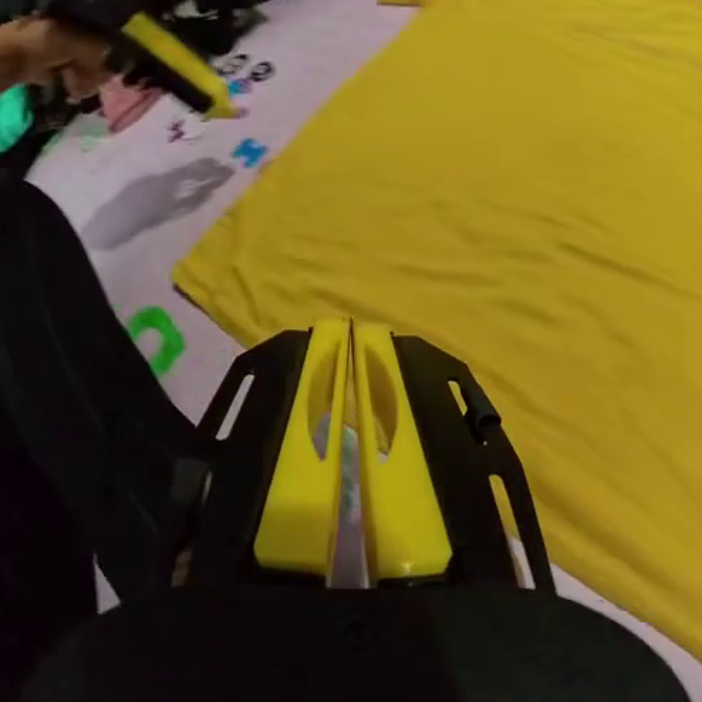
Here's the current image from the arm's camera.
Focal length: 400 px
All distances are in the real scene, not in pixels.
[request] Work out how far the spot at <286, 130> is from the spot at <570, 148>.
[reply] About 30.5 cm
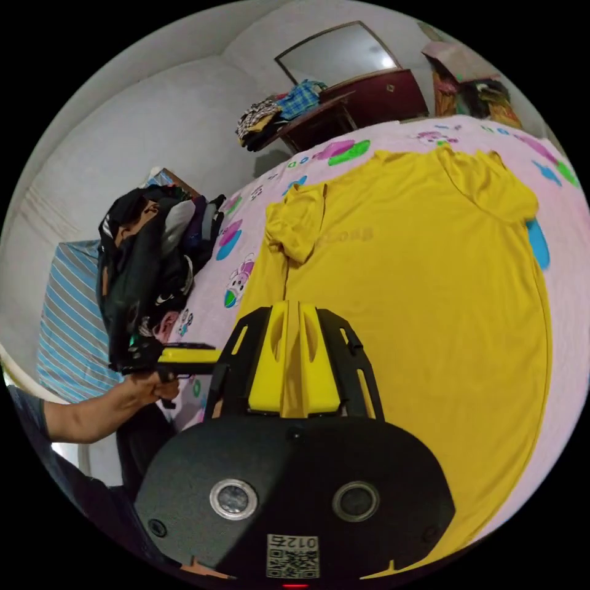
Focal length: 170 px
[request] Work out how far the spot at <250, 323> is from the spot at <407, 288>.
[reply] About 16.9 cm
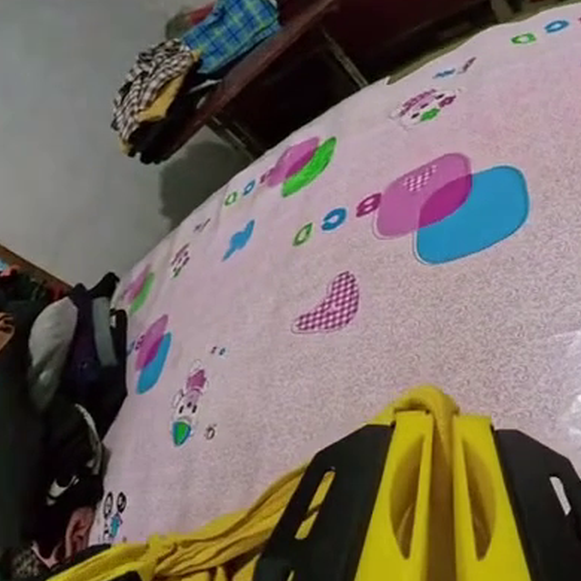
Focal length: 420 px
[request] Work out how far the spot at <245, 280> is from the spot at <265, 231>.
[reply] About 10.8 cm
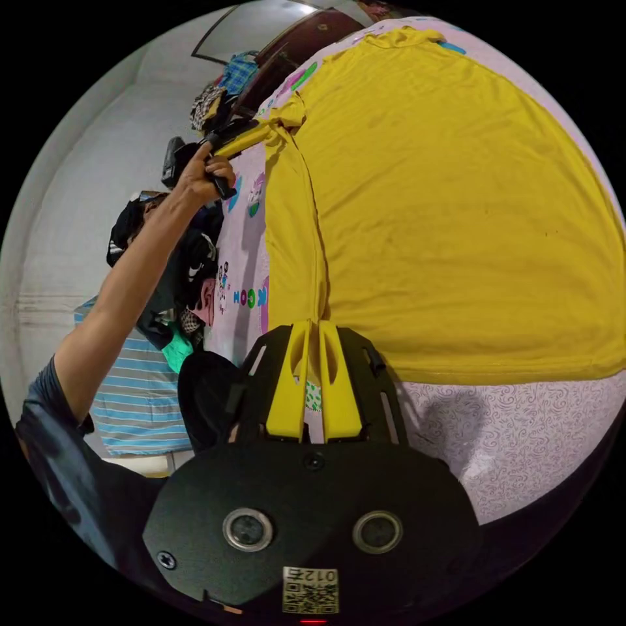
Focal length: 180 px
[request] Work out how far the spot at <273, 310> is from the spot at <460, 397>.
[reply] About 26.4 cm
